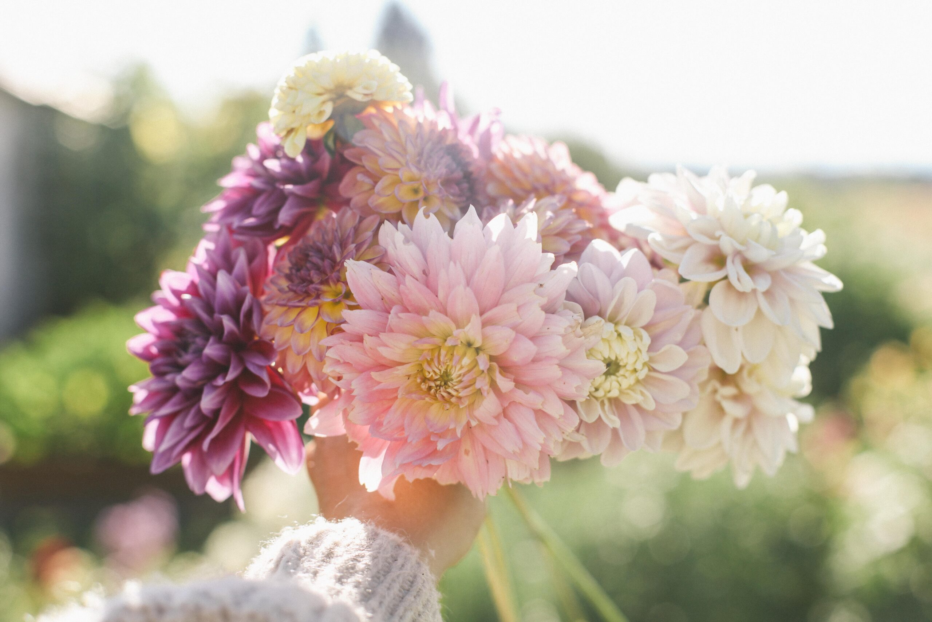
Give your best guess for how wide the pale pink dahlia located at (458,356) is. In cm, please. 10.7 centimeters
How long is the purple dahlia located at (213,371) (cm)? 12.0 centimeters
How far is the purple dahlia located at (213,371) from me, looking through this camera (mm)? 353 millimeters
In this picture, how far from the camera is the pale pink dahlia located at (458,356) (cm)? 30.9 centimeters
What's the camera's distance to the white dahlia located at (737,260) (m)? 0.349 meters
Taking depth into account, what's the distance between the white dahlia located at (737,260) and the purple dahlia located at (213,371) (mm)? 237 millimeters
